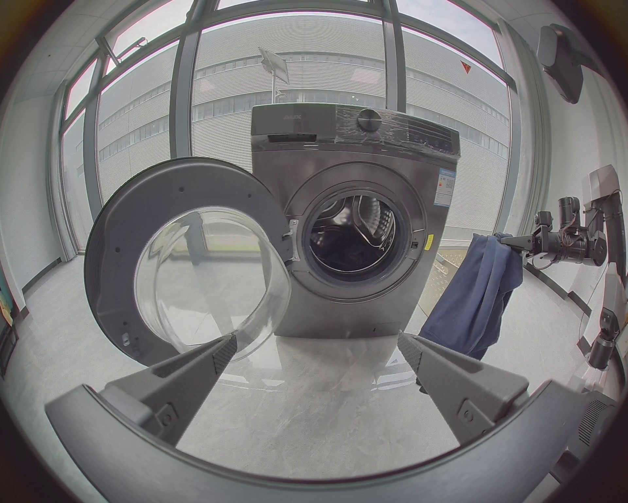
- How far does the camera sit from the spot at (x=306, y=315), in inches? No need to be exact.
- 25 in.
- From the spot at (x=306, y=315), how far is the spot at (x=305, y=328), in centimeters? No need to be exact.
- 8 cm.
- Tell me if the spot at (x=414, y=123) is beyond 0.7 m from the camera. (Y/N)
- N.
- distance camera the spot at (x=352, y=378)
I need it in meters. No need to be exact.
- 0.53 m.
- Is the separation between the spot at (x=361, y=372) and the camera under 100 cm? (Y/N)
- Y.
